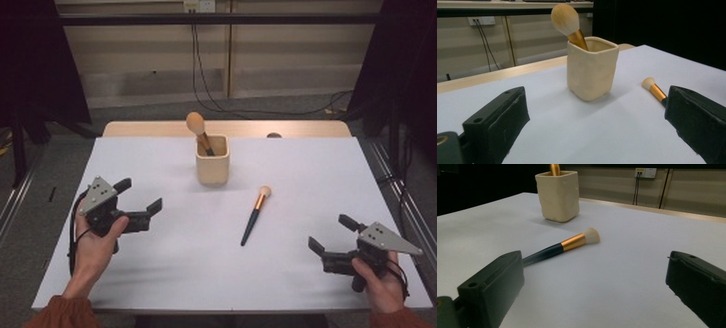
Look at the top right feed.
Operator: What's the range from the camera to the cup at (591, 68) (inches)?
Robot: 10.2 in
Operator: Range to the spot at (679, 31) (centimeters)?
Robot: 87.6 cm
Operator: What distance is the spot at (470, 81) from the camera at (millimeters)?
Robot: 379 mm
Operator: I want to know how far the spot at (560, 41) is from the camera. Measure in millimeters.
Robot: 1674 mm
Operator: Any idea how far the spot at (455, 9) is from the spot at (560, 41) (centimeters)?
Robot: 101.1 cm
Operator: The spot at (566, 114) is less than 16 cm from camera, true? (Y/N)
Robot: N
